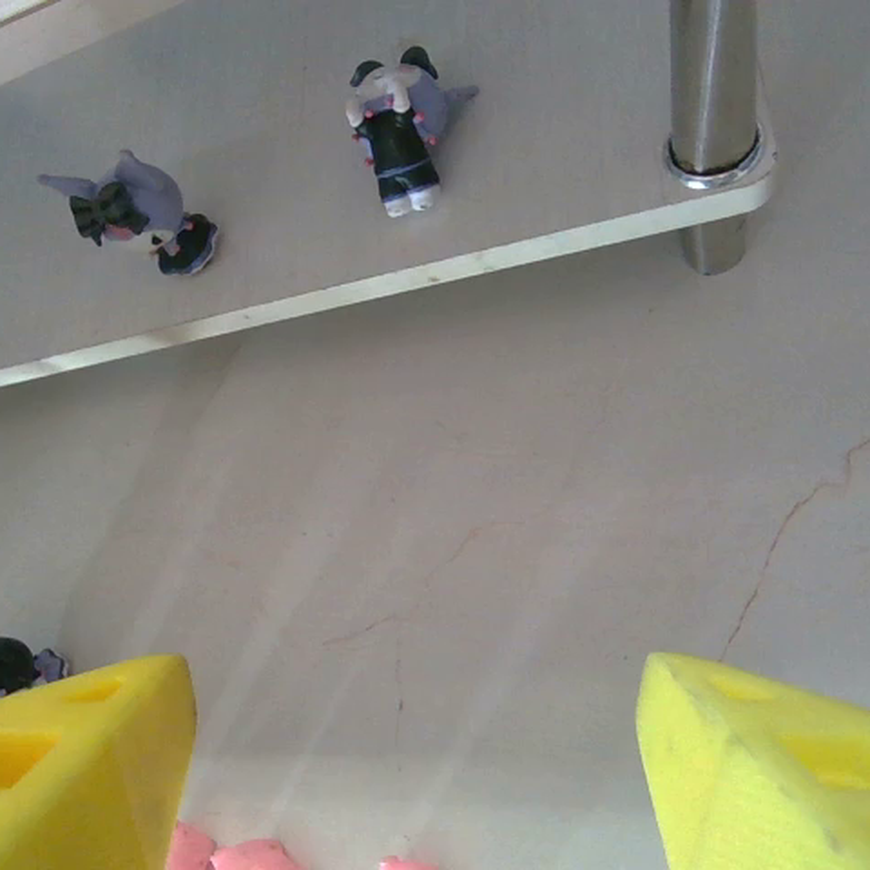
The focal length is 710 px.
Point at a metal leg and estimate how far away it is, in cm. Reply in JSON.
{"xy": [713, 145], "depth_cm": 22.1}
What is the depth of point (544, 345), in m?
0.310
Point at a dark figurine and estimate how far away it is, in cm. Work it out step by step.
Position in the image: (133, 207)
Opposite edges: (110, 242), (154, 167)
Apparent size = √((154 − 110)² + (242 − 167)²) = 87 px
Actual size ≈ 3.6 cm
Depth = focal length × actual size ÷ apparent size = 710 × 3.6 ÷ 87 = 29.4 cm
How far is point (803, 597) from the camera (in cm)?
24.4
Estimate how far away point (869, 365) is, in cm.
25.7
